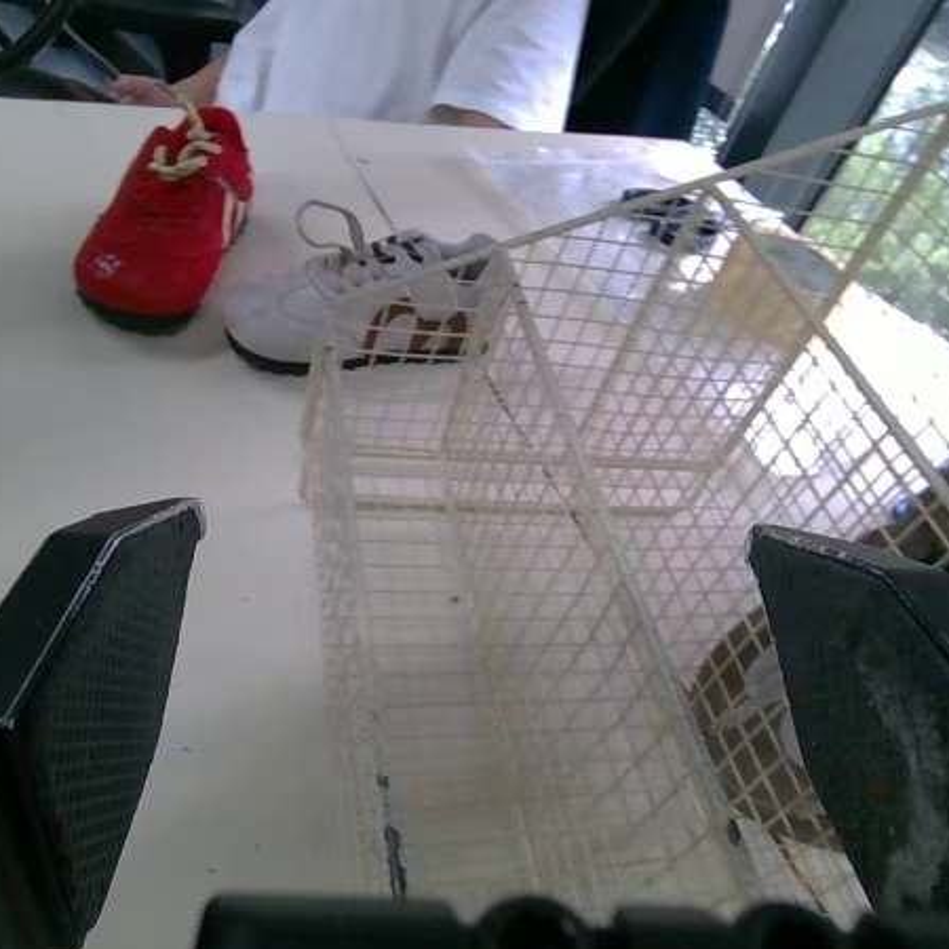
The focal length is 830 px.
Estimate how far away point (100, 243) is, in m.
0.437
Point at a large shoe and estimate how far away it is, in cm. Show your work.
Position in the image: (150, 258)
Opposite edges: (120, 186), (224, 250)
Size in the image = sqrt((224 - 120)**2 + (250 - 186)**2) = 122 px
Actual size ~ 6.6 cm
Depth = focal length * actual size / size in the image = 830 * 6.6 / 122 = 44.9 cm
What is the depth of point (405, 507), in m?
0.384
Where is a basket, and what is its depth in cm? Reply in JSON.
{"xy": [458, 536], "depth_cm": 37.7}
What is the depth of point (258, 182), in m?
0.574
